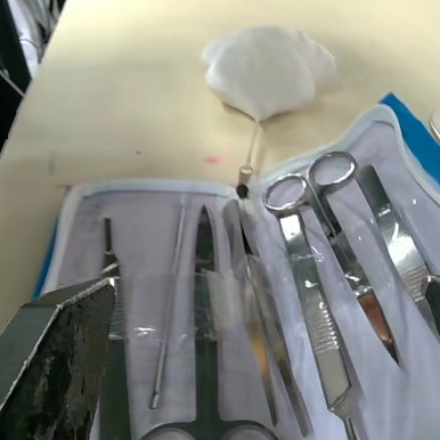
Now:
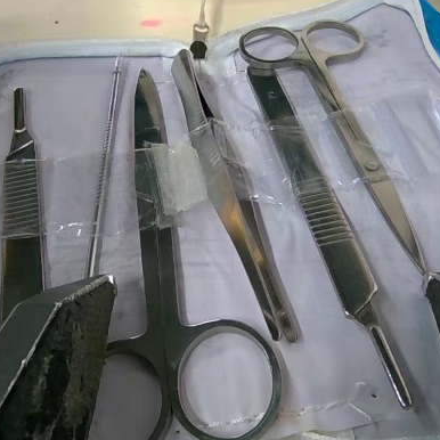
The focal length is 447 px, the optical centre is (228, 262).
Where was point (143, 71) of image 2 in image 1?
[202, 207]
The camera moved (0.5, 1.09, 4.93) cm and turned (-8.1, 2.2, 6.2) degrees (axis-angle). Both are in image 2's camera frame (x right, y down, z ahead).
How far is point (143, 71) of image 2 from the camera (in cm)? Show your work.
In image 1: (202, 207)
Lens distortion: small
Corrected for the turn = (202, 207) rotated by (8.1, -2.2, -6.2) degrees = (174, 145)
Shift in y = 145 - 71 = 74 px
Pixels from centre = 145 - 262 = -117 px
Depth = (focal length * move down - pixels from centre * move ahead) / shift = (447 * 1.09 - (-117) * 4.93) / 74 = (487.23 - (-576.81)) / 74 = 1064.04 / 74 = 14.4 cm
